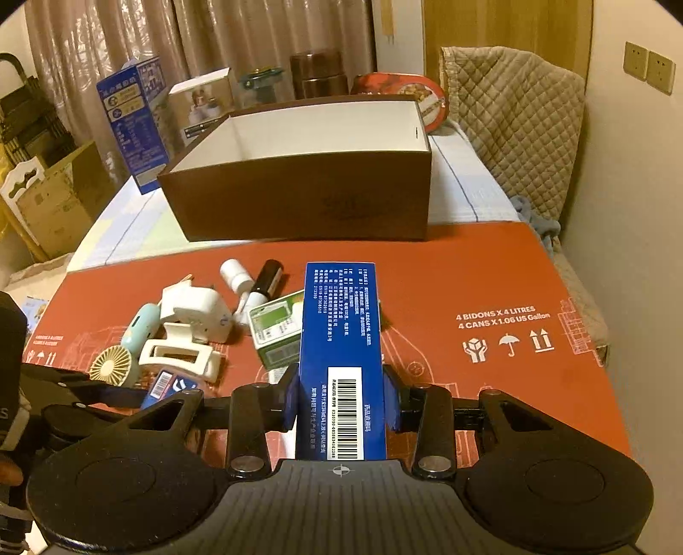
1. What is the true 3D distance from the blue carton at (x=341, y=341) to the red printed mat at (x=491, y=264)? In centimeters, please. Digits only.
28
2. What is the true 3D distance from point (x=416, y=60) to the brown cardboard box at (x=306, y=200)? In centimeters, please. Digits only.
61
3. What is the true 3D distance from point (x=318, y=287) to point (x=509, y=483)? In centimeters, please. Digits only.
12
4. What is the true 3D distance from point (x=304, y=446) to point (x=168, y=115)? In centimeters, please. Digits only.
74
5. What is the true 3D distance from point (x=456, y=314) to point (x=455, y=182)? In centimeters, please. Digits only.
26
6. From this vantage point, how far off is the red printed mat at (x=491, y=264)? In centimeters, please. Digits only.
35
